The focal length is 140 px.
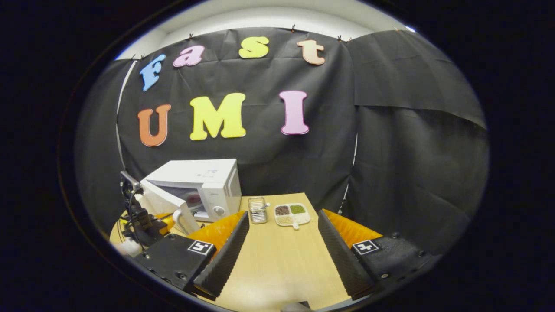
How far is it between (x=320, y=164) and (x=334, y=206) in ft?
1.68

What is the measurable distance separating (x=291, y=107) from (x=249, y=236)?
790mm

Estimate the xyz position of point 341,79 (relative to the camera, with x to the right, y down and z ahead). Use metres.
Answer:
(0.440, -0.636, 0.743)

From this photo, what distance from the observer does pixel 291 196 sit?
2.656 ft

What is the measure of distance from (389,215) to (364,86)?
940 millimetres

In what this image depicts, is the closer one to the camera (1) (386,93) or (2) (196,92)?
(1) (386,93)

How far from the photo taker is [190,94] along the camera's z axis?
653mm

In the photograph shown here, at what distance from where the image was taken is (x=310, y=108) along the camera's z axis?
0.79 m

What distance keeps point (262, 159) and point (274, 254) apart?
606 millimetres

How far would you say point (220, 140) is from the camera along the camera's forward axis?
78.2 cm

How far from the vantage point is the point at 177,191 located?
1.829ft

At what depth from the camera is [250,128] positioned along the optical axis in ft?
2.59

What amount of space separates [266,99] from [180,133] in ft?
1.91

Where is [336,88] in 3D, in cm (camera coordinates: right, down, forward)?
(38.9, -54.7, 76.8)

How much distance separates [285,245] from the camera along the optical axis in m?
0.42

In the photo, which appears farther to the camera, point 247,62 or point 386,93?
point 247,62

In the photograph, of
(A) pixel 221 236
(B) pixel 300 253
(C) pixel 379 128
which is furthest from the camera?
(C) pixel 379 128

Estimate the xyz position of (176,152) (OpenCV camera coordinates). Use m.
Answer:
(-0.646, -0.050, 0.706)

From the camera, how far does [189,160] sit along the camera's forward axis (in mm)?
681

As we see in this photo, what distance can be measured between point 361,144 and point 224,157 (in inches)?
35.85

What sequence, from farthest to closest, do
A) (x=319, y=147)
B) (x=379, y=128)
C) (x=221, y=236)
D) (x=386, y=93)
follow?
(x=319, y=147), (x=379, y=128), (x=386, y=93), (x=221, y=236)

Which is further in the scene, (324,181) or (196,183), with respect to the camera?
(324,181)

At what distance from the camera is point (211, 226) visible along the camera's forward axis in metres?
0.10
